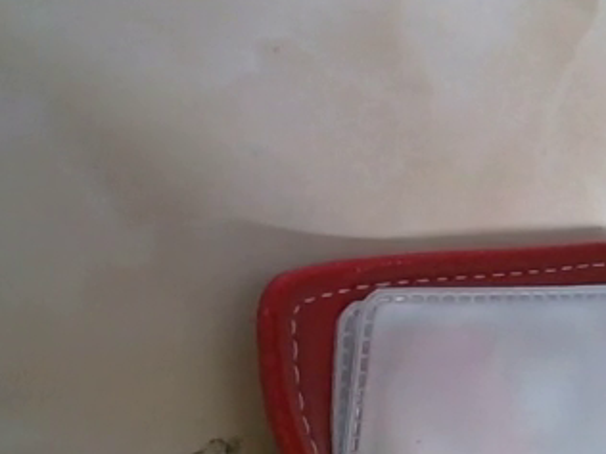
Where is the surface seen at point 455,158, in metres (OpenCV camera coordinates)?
(0.019, -0.009, 0.096)

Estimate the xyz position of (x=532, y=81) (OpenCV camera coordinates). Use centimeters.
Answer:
(3.0, -1.9, 9.9)

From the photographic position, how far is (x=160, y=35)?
0.255 feet

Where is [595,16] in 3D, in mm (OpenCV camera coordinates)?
(39, -28, 101)

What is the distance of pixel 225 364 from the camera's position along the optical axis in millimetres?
88

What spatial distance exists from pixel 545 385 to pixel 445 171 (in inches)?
1.30

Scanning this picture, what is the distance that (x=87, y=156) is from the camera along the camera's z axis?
7.7 centimetres

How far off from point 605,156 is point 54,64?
0.075m

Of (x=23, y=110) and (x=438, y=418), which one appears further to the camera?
(x=438, y=418)

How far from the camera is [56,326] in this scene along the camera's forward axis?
0.259 feet

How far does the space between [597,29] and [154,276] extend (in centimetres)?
6.7

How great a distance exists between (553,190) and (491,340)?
0.92 inches

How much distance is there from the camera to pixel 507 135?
99mm

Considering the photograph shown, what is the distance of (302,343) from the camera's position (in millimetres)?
89

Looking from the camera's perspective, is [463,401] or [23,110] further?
[463,401]

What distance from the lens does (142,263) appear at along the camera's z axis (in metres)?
0.081

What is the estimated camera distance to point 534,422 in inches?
4.01

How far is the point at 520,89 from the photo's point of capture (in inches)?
3.88

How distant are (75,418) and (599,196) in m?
0.077
